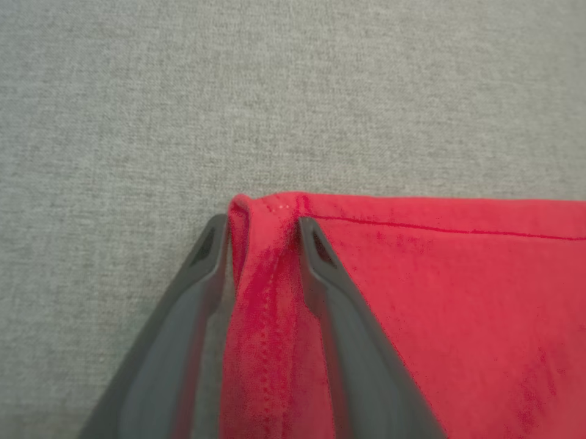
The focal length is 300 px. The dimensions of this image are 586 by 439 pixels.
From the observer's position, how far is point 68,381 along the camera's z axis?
7.7cm

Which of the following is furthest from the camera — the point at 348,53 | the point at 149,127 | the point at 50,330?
the point at 348,53

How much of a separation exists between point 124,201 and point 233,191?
0.04 meters

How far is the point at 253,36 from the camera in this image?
0.398ft

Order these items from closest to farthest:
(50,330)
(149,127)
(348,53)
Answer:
(50,330) → (149,127) → (348,53)

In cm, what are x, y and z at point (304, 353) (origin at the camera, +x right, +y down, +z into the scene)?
(0.4, 4.1, 9.4)

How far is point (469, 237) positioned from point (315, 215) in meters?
0.06

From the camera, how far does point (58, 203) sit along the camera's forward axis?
0.287ft

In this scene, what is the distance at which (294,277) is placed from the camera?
9.9 centimetres

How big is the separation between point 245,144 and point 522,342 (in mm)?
117

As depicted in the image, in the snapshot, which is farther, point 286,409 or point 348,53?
point 348,53

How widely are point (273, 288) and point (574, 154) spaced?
144 mm

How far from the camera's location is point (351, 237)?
107 mm

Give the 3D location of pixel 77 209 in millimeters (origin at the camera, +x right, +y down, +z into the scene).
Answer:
(-70, -3, 88)

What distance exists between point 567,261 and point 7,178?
203 mm

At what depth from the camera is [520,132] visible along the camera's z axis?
0.442 feet

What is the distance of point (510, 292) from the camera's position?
113 millimetres

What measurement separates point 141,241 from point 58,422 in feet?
0.18

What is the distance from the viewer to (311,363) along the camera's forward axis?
0.09 m

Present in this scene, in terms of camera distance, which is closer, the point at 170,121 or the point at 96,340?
the point at 96,340

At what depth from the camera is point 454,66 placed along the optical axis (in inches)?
5.46

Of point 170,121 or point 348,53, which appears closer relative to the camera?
point 170,121

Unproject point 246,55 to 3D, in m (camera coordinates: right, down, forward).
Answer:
(-0.019, -0.067, 0.118)
